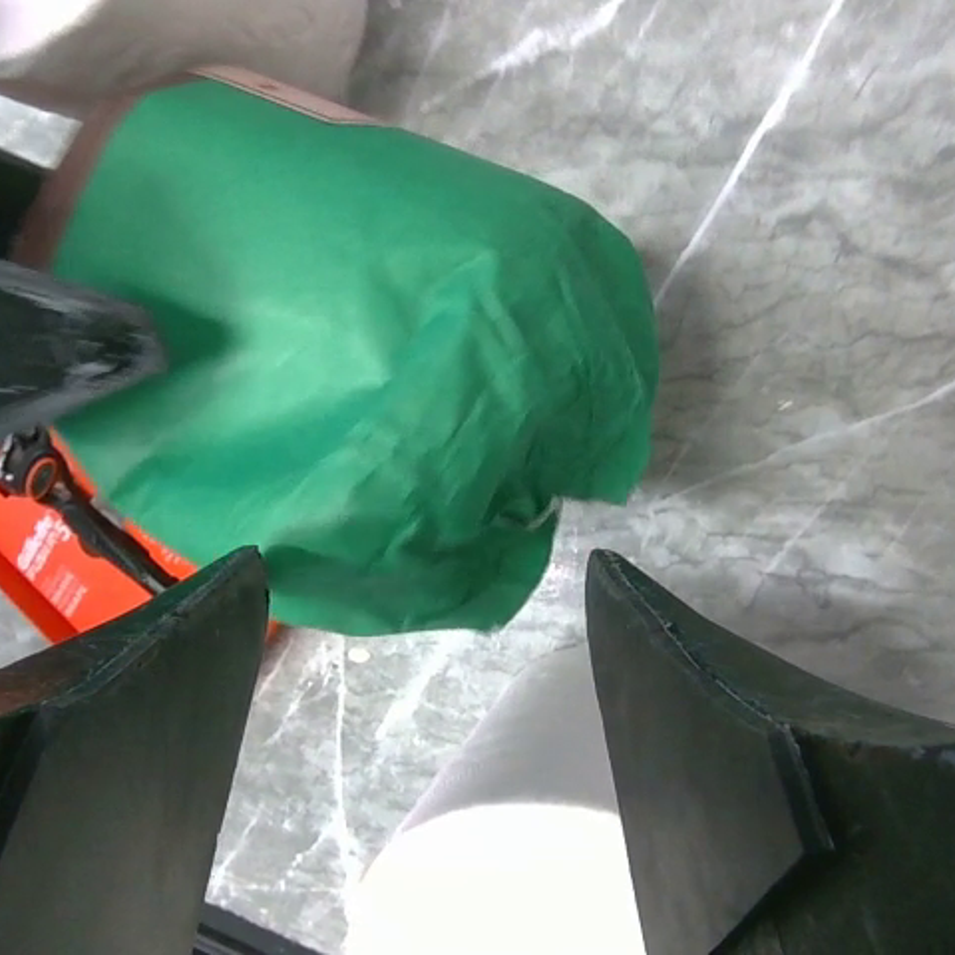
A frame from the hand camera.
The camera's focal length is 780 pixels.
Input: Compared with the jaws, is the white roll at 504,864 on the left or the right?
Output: Right
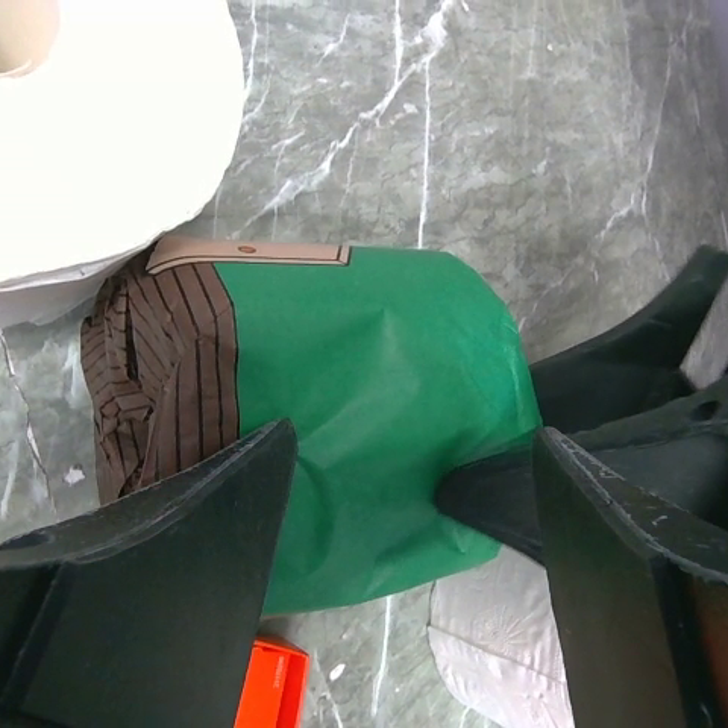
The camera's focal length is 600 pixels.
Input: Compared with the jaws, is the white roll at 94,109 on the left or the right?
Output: Left
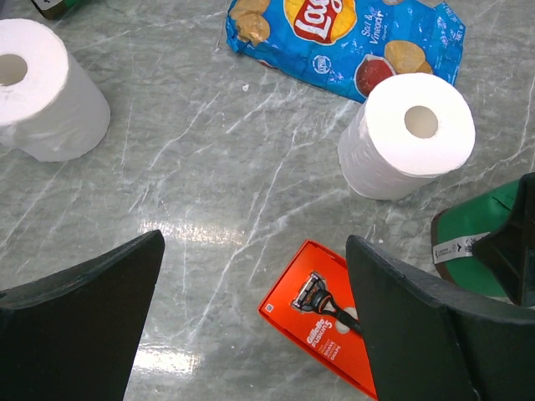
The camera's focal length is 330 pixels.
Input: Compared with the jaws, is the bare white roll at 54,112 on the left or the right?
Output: Left
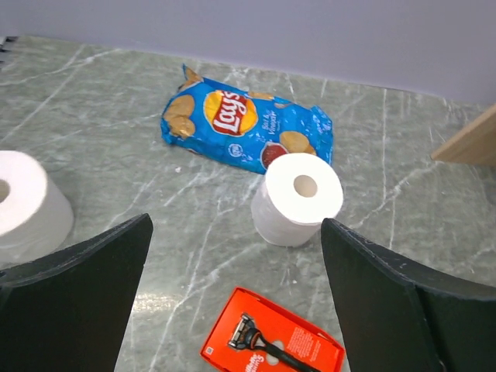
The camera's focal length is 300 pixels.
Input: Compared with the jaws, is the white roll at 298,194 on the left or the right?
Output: Right
